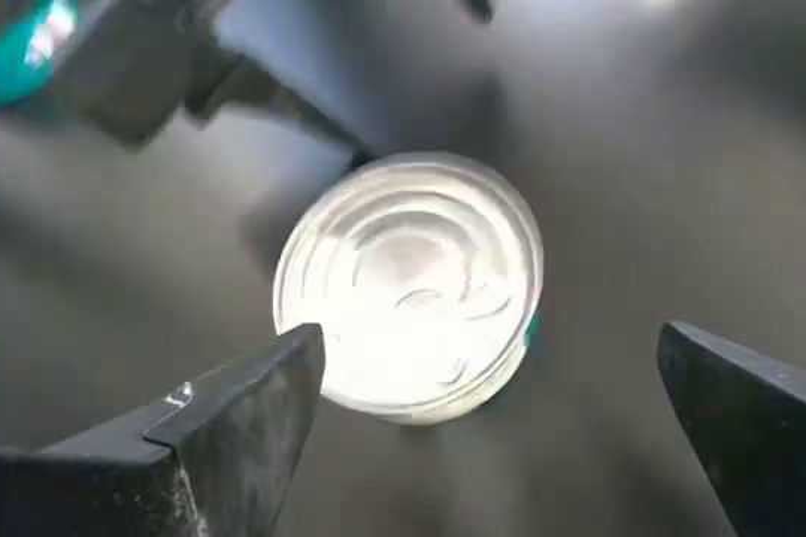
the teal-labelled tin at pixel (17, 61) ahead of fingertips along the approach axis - 196 millimetres
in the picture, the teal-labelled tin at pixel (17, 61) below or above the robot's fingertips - above
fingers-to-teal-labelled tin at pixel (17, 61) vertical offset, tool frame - up: 69 millimetres
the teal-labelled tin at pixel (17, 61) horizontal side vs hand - left
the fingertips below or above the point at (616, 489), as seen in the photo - above
